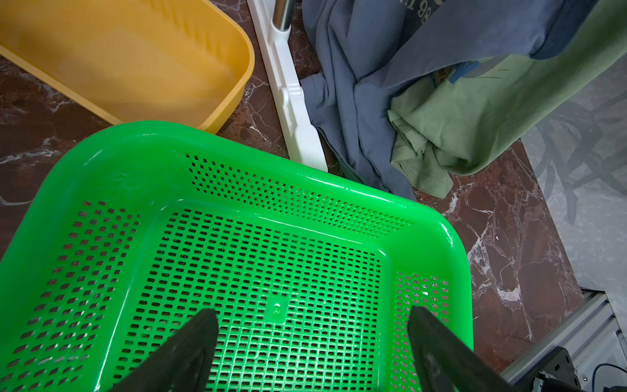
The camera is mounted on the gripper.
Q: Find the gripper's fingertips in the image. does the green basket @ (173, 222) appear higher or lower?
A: higher
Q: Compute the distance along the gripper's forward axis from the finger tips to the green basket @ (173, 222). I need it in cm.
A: 13.9
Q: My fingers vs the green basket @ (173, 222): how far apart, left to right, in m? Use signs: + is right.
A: -0.152
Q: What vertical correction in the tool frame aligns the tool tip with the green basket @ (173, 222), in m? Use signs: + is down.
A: 0.045
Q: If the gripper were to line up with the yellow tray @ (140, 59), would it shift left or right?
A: left
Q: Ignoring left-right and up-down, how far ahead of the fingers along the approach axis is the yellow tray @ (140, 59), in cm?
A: 24.4
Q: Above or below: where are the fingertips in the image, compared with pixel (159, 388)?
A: above
